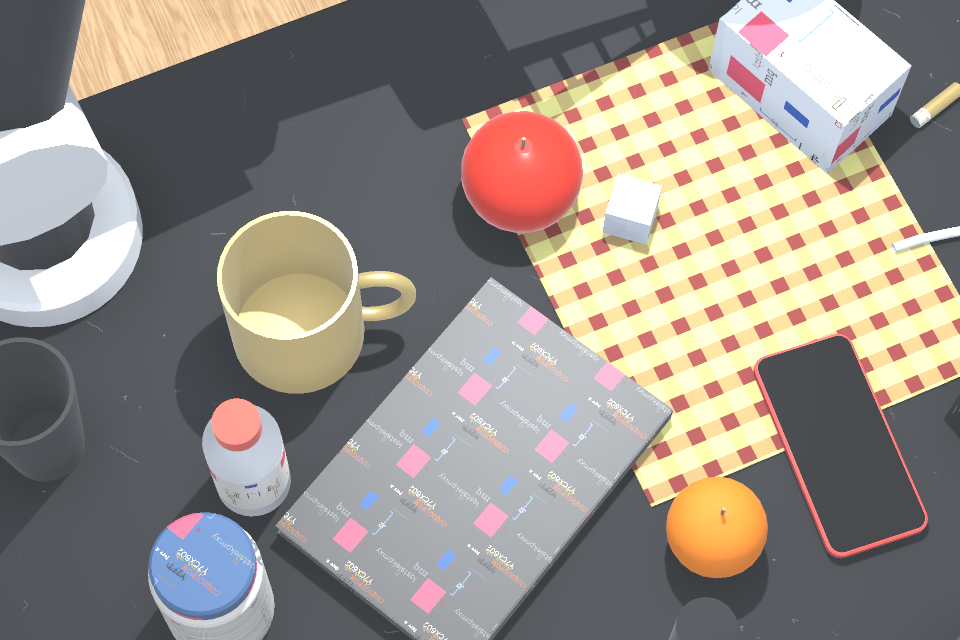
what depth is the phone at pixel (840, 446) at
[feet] about 4.5 ft
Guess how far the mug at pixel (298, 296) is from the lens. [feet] about 4.6 ft
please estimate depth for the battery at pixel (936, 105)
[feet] about 4.8 ft
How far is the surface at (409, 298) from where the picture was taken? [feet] about 4.4 ft
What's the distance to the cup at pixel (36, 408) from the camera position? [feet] about 4.5 ft
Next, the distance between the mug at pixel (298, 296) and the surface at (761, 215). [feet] about 1.1 ft
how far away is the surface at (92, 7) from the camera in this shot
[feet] about 7.7 ft
